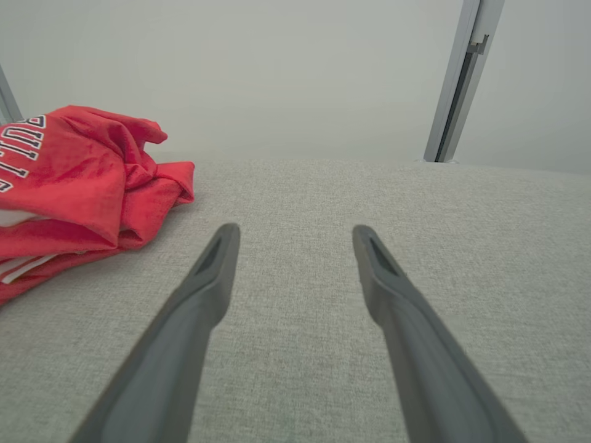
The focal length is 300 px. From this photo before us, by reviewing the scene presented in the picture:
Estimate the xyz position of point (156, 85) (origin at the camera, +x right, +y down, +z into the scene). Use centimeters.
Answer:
(-30.4, -29.8, 65.5)

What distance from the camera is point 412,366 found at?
0.062 meters

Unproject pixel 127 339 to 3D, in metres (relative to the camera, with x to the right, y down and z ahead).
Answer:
(-0.104, 0.073, 0.188)

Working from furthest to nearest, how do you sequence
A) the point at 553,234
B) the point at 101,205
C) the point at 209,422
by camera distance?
the point at 553,234 → the point at 101,205 → the point at 209,422

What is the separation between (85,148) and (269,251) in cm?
15.3

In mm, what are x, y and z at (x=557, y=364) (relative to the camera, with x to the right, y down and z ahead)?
(150, 83, 164)

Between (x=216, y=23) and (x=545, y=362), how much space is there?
686 millimetres

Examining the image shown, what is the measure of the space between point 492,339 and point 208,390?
167 mm

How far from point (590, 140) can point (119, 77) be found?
1051mm

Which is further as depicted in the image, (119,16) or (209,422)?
(119,16)

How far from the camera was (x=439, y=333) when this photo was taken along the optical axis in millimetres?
65

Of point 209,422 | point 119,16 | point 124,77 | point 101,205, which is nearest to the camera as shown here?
point 209,422

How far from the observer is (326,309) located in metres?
0.200

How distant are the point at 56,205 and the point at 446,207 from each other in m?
0.312

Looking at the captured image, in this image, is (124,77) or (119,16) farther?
(124,77)

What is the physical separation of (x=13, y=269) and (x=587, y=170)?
3.259 ft

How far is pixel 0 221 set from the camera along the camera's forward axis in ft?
0.591

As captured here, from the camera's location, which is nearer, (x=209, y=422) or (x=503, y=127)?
(x=209, y=422)

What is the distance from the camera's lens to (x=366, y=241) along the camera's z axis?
3.63 inches

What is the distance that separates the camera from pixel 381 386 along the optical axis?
161 mm

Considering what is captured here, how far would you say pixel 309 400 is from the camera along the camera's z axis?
15.8cm

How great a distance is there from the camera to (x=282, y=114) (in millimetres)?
661

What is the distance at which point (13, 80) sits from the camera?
0.679 meters
